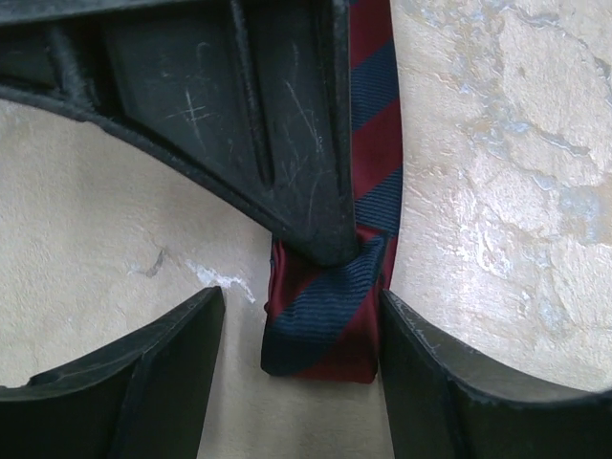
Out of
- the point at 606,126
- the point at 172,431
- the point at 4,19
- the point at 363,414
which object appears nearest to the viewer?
the point at 4,19

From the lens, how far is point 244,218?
0.16 meters

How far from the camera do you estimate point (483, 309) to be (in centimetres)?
15.4

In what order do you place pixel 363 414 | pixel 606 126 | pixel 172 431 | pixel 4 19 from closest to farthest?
pixel 4 19 < pixel 172 431 < pixel 363 414 < pixel 606 126

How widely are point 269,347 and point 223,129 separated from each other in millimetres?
75

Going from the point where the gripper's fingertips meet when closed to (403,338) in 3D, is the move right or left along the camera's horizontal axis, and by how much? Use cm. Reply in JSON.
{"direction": "right", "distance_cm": 2.7}

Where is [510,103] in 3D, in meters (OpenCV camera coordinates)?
(0.088, -0.054, 0.174)

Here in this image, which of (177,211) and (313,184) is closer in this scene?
(313,184)

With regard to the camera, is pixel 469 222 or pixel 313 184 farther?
pixel 469 222

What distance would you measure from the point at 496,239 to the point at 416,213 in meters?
0.03

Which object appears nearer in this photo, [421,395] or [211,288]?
[421,395]

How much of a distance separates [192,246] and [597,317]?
0.515 ft

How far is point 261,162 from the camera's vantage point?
9.5 centimetres

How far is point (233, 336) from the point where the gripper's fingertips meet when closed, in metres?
0.03

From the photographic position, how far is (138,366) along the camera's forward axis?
82 millimetres

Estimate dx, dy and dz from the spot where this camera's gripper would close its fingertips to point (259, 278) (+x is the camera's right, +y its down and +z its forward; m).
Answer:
(-0.015, -0.006, 0.009)

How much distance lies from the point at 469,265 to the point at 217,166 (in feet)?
0.35

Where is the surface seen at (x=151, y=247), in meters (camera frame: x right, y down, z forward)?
(-0.059, 0.007, 0.160)

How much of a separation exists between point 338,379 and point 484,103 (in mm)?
128

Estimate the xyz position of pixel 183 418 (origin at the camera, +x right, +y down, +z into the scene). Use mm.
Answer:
(-32, 49, 107)

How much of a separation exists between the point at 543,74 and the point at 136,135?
0.17 m

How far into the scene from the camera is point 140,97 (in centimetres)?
8.6

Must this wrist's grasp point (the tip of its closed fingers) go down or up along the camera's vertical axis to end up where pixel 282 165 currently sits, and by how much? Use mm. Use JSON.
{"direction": "up", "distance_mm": 40}

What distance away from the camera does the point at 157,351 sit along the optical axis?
9.1 cm

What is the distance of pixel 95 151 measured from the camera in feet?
0.56

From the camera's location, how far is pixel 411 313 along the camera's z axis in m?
0.12

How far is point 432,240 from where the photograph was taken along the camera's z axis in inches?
6.31
